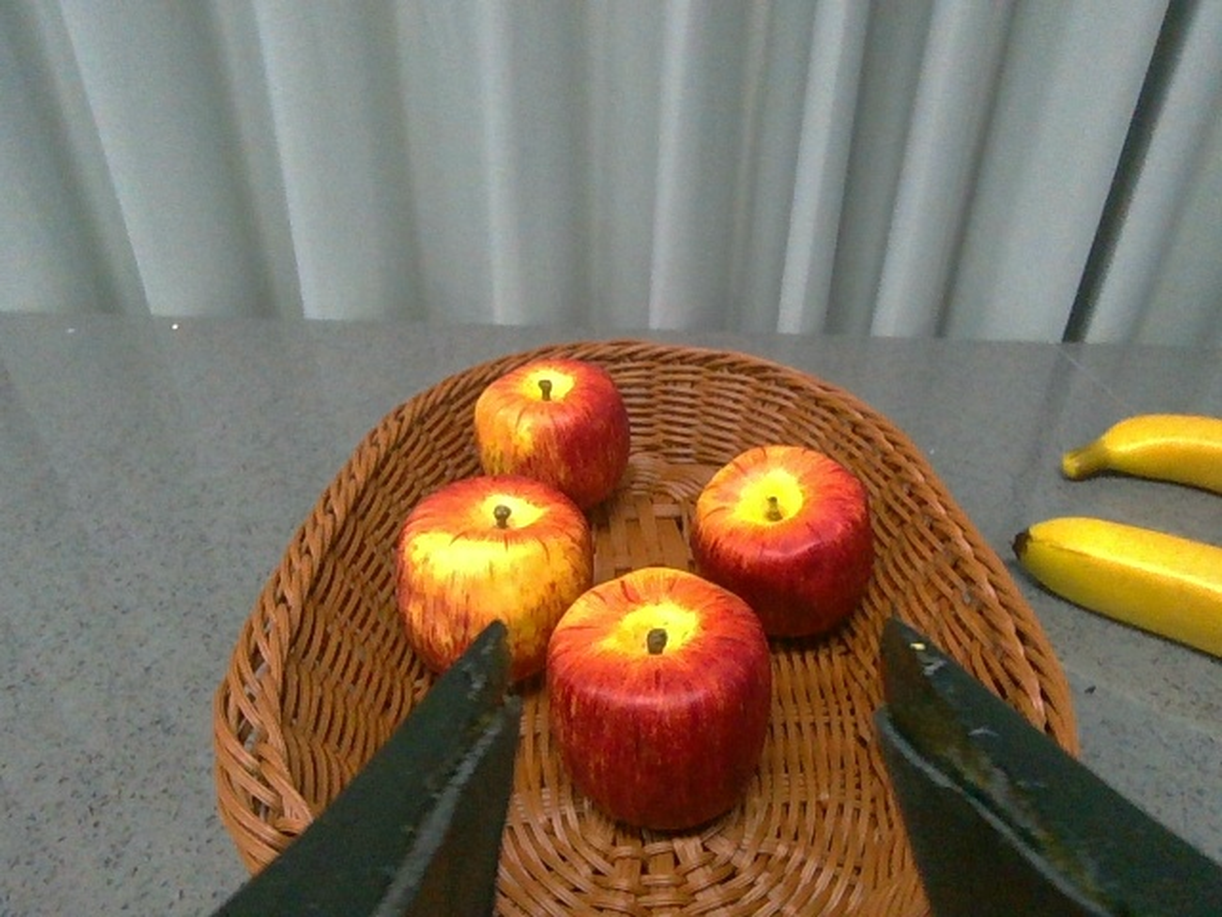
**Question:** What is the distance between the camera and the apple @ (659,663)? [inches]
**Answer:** That's 8.0 inches.

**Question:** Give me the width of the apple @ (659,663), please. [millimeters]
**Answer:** Something like 61 millimeters.

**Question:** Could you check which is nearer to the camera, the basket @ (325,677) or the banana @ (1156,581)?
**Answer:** Should be the basket.

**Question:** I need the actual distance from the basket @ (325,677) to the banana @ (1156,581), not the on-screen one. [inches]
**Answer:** Straight line: 12.7 inches.

